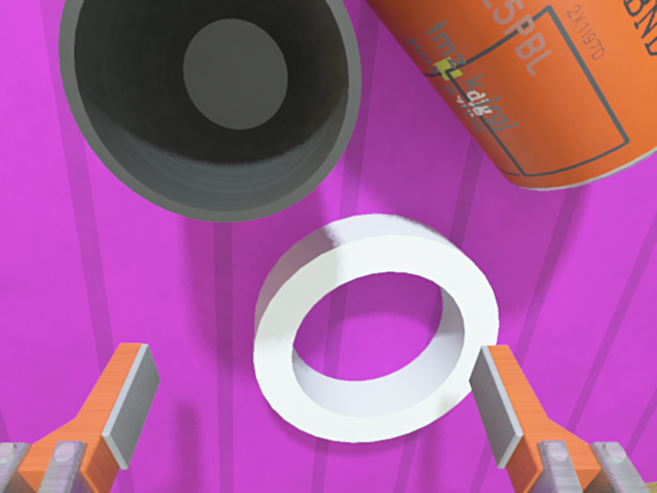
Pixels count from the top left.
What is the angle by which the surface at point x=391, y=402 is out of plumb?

0°

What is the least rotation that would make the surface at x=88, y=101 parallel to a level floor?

88°

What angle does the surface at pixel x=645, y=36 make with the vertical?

90°

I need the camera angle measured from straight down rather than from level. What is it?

25°

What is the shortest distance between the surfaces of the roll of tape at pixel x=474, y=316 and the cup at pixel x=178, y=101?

4 centimetres

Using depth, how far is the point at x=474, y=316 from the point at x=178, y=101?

14 centimetres

